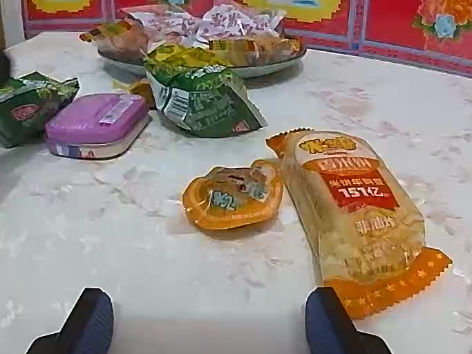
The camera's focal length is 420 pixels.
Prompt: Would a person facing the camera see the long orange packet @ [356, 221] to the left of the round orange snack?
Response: Yes.

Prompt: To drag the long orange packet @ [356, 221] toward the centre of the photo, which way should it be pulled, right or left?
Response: Left.

